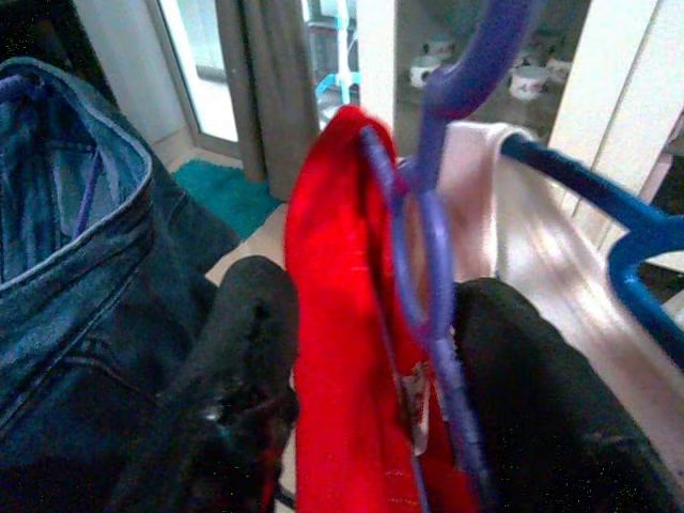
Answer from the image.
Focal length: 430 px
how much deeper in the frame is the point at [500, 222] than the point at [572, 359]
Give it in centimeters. ~8.2 centimeters.
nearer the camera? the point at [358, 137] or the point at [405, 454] The point at [405, 454].
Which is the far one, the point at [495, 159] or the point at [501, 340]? The point at [495, 159].
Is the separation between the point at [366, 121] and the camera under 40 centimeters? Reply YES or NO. YES.
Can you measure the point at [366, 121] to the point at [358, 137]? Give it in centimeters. ~0.7 centimeters.
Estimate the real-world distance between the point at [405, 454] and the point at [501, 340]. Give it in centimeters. ~6.6 centimeters.
